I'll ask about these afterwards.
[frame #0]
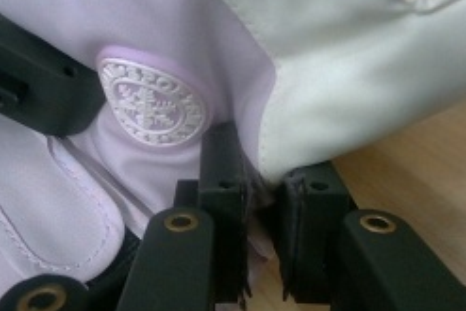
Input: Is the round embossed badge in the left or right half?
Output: Left
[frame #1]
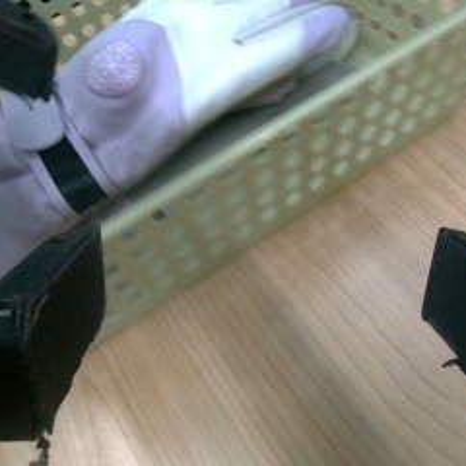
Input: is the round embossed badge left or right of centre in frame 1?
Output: Left
